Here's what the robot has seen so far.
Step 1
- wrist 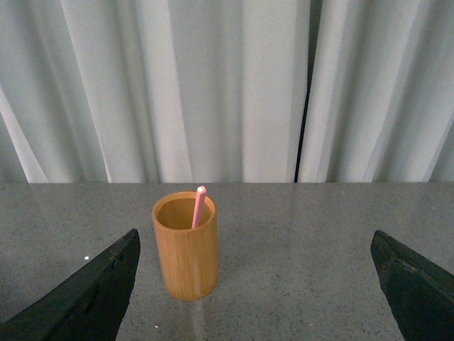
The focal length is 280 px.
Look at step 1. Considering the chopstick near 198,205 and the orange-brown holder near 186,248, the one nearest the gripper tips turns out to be the chopstick.
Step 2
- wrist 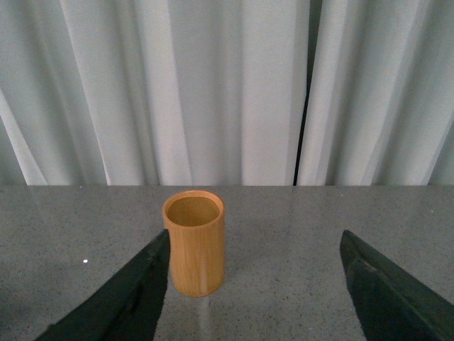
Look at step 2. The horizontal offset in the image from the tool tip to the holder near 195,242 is 4.7 cm left.
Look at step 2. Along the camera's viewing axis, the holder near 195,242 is 33.8 cm out.
